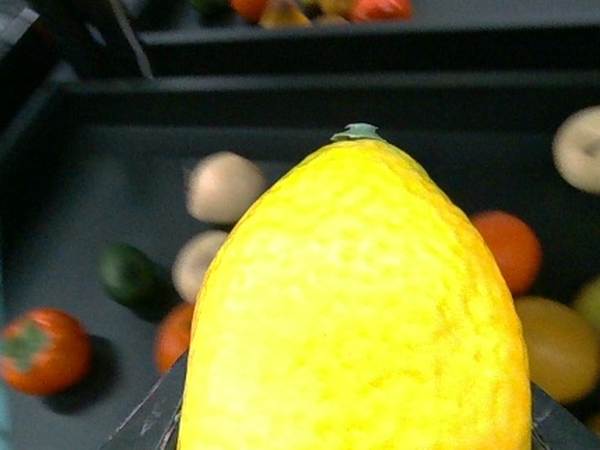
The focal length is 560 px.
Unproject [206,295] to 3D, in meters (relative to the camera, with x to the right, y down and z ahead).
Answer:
(-0.013, 0.010, 0.076)

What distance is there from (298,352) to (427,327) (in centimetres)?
1.6

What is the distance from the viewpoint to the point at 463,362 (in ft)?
0.218

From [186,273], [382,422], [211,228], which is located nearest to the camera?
[382,422]

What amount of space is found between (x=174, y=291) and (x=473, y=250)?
589mm

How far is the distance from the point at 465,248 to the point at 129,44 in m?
0.827

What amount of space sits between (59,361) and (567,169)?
56.0 centimetres

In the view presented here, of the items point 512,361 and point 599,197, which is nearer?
point 512,361

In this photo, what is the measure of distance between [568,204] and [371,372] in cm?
60.9

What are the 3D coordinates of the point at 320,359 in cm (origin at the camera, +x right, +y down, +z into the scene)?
(0.2, 1.6, 6.4)

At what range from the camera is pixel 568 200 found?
1.986 ft

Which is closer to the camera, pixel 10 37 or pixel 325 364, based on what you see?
pixel 325 364

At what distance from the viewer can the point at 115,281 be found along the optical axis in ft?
1.979

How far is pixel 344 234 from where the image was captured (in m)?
0.068

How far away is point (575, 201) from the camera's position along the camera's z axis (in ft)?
1.976

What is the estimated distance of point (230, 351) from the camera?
6.7cm

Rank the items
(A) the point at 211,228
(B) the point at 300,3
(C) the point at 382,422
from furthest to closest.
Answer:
(B) the point at 300,3, (A) the point at 211,228, (C) the point at 382,422

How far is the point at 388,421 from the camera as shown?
0.205 ft

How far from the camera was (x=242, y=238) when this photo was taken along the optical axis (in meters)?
0.076

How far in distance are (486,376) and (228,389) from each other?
0.031 meters

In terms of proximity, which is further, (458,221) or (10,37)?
(10,37)

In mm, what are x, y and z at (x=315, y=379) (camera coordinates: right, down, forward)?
(2, 18, 64)

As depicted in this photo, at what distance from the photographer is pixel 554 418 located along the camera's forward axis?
7.2 centimetres
